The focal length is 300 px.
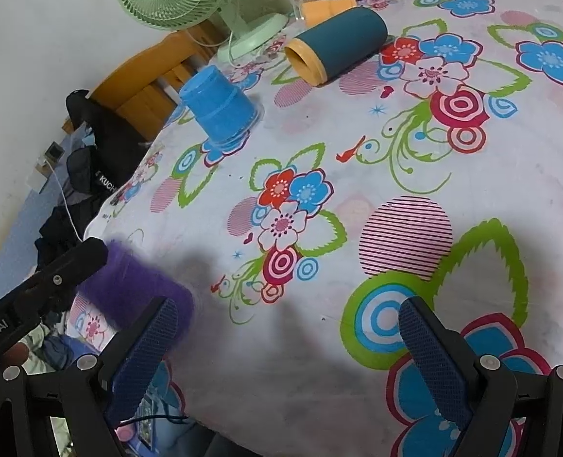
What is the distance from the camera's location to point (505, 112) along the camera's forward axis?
0.539 feet

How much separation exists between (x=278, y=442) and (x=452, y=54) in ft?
1.15

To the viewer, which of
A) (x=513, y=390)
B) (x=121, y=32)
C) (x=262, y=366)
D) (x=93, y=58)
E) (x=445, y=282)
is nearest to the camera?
(x=513, y=390)

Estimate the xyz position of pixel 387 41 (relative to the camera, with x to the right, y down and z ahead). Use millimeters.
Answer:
(125, -221, 287)

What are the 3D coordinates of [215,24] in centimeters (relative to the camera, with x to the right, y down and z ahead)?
(-16.9, -51.3, 61.4)

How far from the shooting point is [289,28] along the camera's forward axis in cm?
47.5

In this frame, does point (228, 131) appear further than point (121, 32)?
No

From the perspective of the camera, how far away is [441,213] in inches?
6.37

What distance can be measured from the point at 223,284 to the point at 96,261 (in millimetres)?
102

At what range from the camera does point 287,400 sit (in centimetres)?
15.2

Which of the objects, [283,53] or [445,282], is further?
[283,53]

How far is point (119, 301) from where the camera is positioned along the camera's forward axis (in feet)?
0.61

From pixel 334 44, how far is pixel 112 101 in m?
0.94

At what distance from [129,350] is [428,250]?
154 millimetres

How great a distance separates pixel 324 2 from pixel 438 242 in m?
0.33

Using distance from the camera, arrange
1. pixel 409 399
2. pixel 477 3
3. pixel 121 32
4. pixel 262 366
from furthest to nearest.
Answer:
1. pixel 121 32
2. pixel 477 3
3. pixel 262 366
4. pixel 409 399

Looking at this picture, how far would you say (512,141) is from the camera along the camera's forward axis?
15.3 centimetres

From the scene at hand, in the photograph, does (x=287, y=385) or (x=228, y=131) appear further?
(x=228, y=131)

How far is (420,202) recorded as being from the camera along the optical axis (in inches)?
6.79

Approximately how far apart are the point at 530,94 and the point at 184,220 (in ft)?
1.13

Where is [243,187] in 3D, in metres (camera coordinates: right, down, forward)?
(-0.036, -0.037, 0.274)

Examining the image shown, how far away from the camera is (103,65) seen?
2.507 feet

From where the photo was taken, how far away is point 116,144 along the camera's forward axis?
0.90 metres
